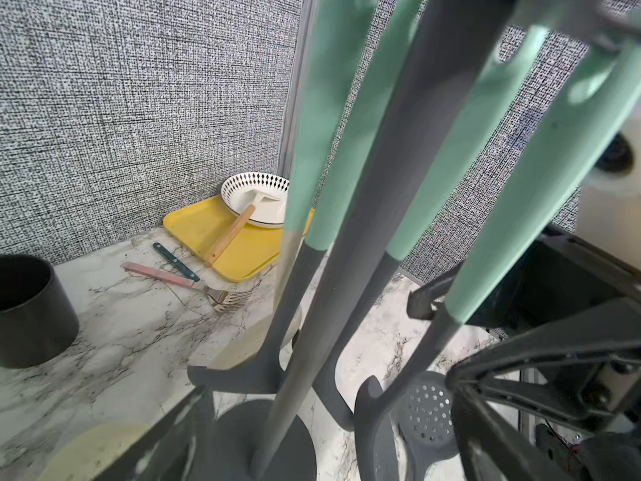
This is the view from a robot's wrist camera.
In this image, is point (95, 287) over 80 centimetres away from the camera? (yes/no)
no
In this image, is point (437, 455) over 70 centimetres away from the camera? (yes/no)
no
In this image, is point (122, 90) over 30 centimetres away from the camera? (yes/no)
yes
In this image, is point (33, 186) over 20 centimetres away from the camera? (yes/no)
yes
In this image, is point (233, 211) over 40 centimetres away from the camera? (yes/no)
yes
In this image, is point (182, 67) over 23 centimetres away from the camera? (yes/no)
yes
